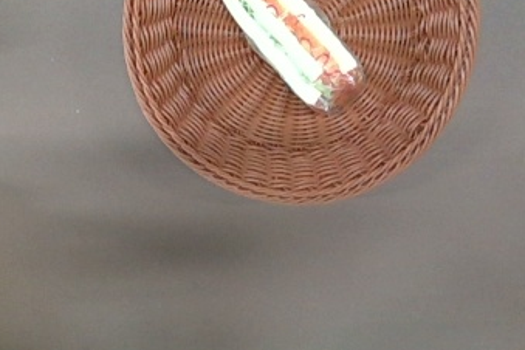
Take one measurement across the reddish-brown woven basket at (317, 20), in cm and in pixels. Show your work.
Real size ≈ 28.9 cm
Endpoints: (124, 20), (477, 20)
Size in pixels = 477 − 124 = 353 px
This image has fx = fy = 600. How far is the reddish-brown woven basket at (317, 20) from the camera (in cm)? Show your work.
Depth = focal length × real size / size in pixels = 600 × 28.9 / 353 = 49.1 cm
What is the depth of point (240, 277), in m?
0.62
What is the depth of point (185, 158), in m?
0.53
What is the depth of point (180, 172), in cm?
59.2
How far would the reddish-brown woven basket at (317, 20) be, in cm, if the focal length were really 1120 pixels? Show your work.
Depth = focal length × real size / size in pixels = 1120 × 28.9 / 353 = 91.7 cm
